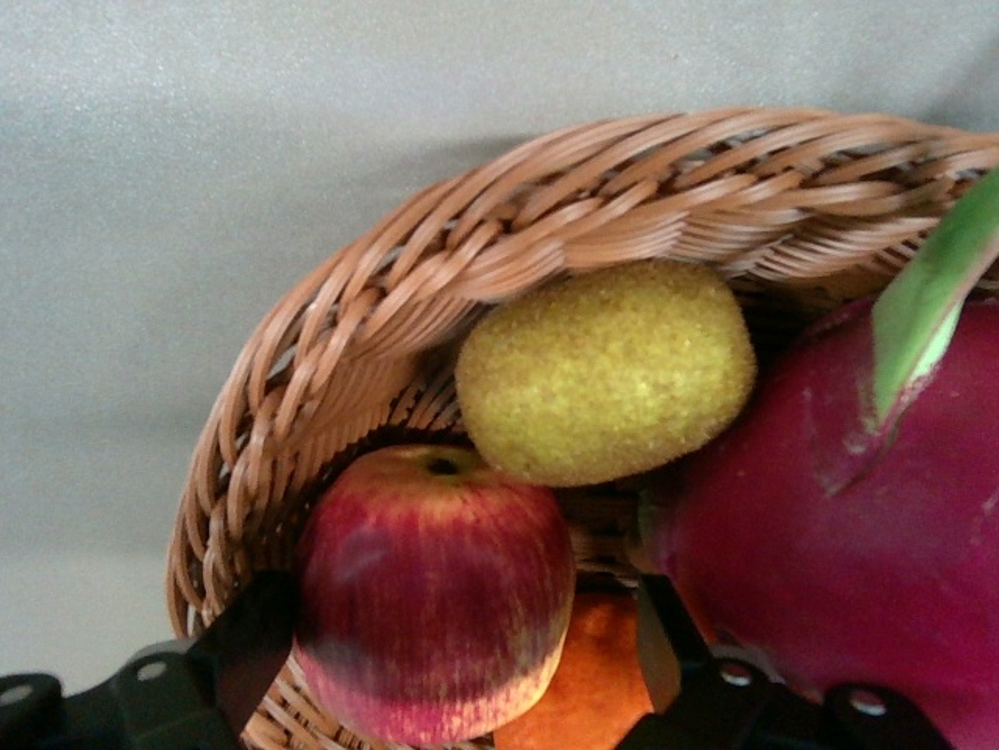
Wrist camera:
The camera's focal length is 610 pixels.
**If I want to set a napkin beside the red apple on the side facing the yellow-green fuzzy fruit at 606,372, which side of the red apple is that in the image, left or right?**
right

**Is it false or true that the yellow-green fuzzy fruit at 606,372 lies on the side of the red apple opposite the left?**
true

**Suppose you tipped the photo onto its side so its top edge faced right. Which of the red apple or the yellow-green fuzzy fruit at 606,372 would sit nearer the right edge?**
the yellow-green fuzzy fruit

